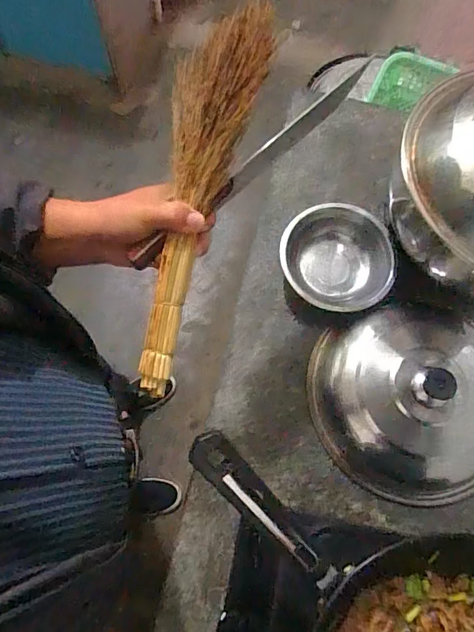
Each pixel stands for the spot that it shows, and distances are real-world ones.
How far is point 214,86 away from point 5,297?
0.253 meters

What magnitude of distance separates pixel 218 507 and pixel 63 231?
0.433m

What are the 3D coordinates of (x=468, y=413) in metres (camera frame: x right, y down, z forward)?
(0.319, 0.134, 0.617)

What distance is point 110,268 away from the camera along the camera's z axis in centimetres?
135.0

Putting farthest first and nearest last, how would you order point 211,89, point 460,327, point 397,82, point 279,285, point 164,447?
point 164,447
point 397,82
point 279,285
point 460,327
point 211,89

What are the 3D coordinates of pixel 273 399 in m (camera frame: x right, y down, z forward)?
(0.056, 0.128, 0.681)

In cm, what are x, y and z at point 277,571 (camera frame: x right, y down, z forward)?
(5.4, 33.9, 58.6)

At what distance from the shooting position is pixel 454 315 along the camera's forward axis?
2.146 ft

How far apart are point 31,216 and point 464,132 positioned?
21.22 inches

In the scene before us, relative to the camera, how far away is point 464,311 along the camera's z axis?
64.7cm

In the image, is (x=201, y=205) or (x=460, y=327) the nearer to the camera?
(x=201, y=205)

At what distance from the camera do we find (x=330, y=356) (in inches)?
27.64

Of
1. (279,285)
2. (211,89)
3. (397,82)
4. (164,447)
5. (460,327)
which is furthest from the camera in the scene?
(164,447)

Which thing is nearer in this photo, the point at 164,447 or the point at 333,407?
the point at 333,407

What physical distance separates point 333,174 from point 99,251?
53.5 centimetres

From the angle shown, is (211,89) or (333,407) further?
(333,407)

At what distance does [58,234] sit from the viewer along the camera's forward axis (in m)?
0.405

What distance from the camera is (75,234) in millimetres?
405

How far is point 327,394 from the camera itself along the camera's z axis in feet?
2.242

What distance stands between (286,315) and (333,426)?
0.609 feet

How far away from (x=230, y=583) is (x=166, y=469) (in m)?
0.685

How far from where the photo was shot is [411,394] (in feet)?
2.099

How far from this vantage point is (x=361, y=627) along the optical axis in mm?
475
